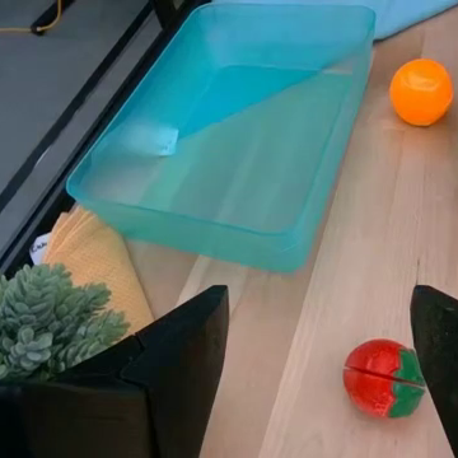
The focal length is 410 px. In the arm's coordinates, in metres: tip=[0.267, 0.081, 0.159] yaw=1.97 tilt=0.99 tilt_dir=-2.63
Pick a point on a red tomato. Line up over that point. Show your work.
Red tomato: at (384, 379)
Where the gripper would land: (349, 431)
Offset right in the picture ~ 0.023 m
Offset up in the picture ~ 0.019 m
Picture right, in the arm's axes = (cos(yaw), sin(yaw)) = (cos(1.97), sin(1.97)) = (-0.389, 0.921)
Picture up, in the arm's axes = (-sin(yaw), cos(yaw)) = (-0.921, -0.389)
Move = offset right * picture right + offset up * picture up = 0.023 * (-0.389, 0.921) + 0.019 * (-0.921, -0.389) = (-0.026, 0.014) m
Target = tip + move = (0.267, 0.081) + (-0.026, 0.014) = (0.241, 0.095) m
Distance to move = sqrt((-0.026)**2 + 0.014**2) = 0.030 m
Lined up to begin with (within 0.02 m)? 0.030 >= 0.02, so no
